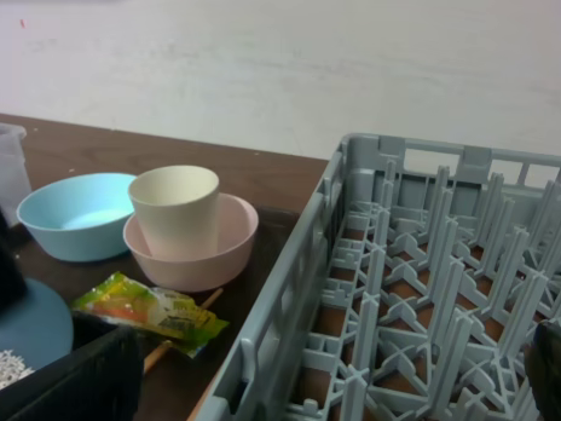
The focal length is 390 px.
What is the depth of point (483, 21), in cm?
49.0
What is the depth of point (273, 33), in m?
0.558
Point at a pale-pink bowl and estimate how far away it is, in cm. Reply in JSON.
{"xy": [198, 274], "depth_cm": 32.6}
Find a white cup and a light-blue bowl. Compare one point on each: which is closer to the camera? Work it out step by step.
White cup: at (174, 191), depth ≈ 35.9 cm
Light-blue bowl: at (74, 213), depth ≈ 42.9 cm
Compare the depths: 35.9 < 42.9
Answer: white cup
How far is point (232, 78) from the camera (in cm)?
60.6
